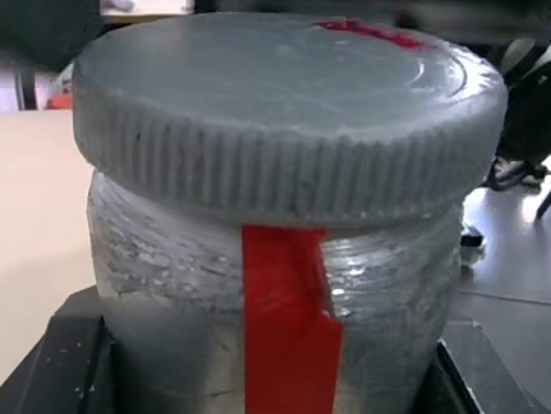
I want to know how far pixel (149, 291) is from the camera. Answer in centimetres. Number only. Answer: 6.3
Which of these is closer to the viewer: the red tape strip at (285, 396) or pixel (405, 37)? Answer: red tape strip at (285, 396)
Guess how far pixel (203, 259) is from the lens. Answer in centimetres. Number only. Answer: 5.9
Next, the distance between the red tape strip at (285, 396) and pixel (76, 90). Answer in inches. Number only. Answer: 1.6
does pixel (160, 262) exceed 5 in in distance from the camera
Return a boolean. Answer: false
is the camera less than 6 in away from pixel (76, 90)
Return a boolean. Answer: true
